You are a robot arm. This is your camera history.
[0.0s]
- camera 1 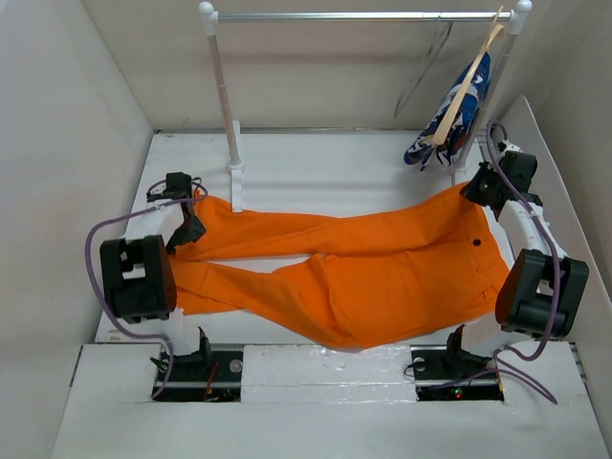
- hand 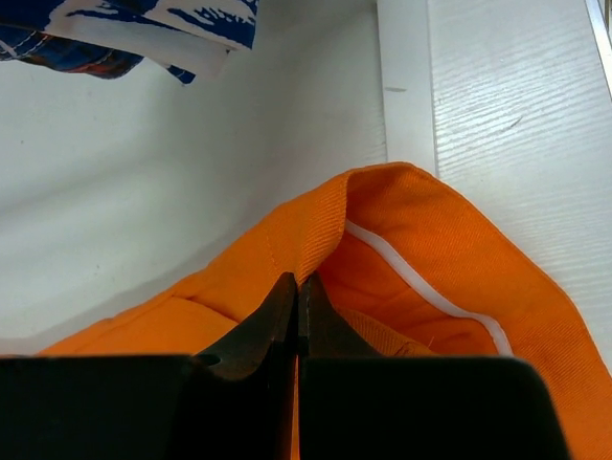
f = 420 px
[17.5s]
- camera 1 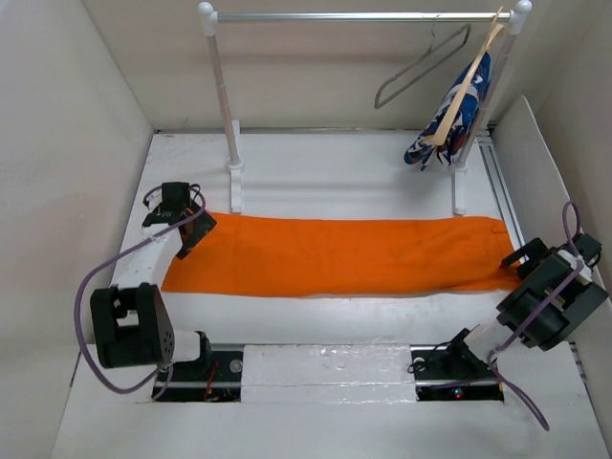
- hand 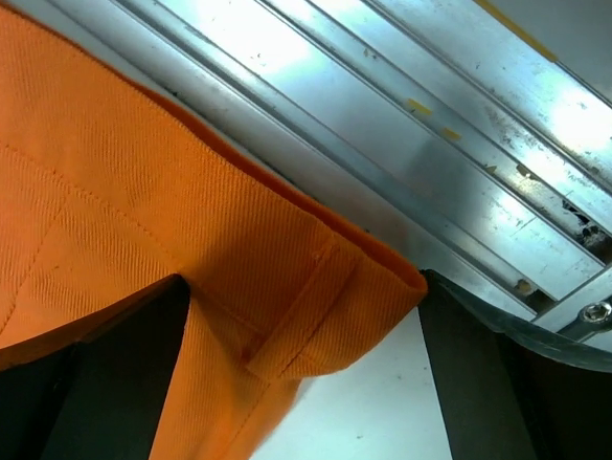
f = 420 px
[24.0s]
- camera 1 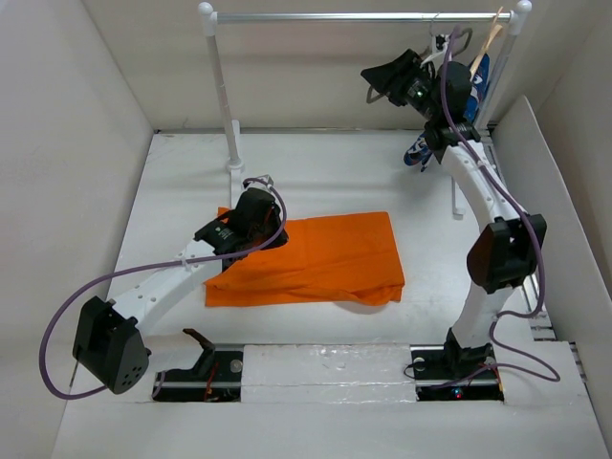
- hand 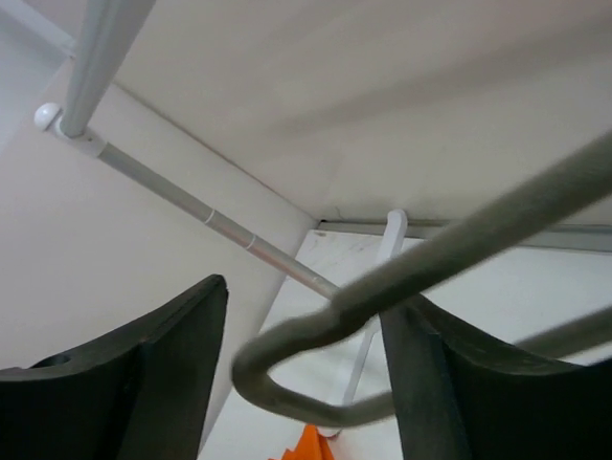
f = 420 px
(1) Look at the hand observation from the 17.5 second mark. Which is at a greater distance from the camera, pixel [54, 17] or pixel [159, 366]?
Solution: Between pixel [54, 17] and pixel [159, 366], the object deeper in the scene is pixel [54, 17].
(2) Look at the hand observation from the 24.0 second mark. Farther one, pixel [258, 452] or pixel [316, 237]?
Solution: From the camera's viewpoint, the farther of pixel [258, 452] and pixel [316, 237] is pixel [316, 237].
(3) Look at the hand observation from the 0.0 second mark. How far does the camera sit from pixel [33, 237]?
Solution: Relative to the camera, pixel [33, 237] sits at a depth of 0.372 m.
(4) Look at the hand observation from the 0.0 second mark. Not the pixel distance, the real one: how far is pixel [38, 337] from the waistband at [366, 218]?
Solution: Measured point to point, pixel [38, 337] and the waistband at [366, 218] are 0.328 m apart.
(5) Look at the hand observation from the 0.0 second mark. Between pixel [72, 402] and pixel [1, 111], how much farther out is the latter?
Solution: Pixel [1, 111] is more remote from the camera than pixel [72, 402] by 0.352 m.
